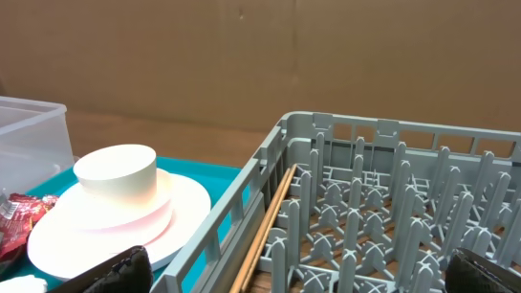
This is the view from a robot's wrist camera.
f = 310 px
Along the approach direction, how far is the teal tray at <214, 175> past the fingertips? Reply in plain English. Around 13.7 inches to go.
Along the approach direction, how far is the red snack wrapper past the fingertips? Reply in plain English. Around 8.9 inches to go.
Along the approach direction, how far is the thin wooden stick at <273, 208> past the fingertips? Reply in plain English. Around 8.9 inches to go.
From the jaws, how far left or right is the teal tray? Reply in plain English. About 5.1 inches left.
Sideways adjustment for the thin wooden stick at <273, 208>? Reply in plain English. It's 1.1 inches left.
Does the end effector need a leftward or rightward shift to align with the red snack wrapper? Reply in plain English. Going by the photo, left.
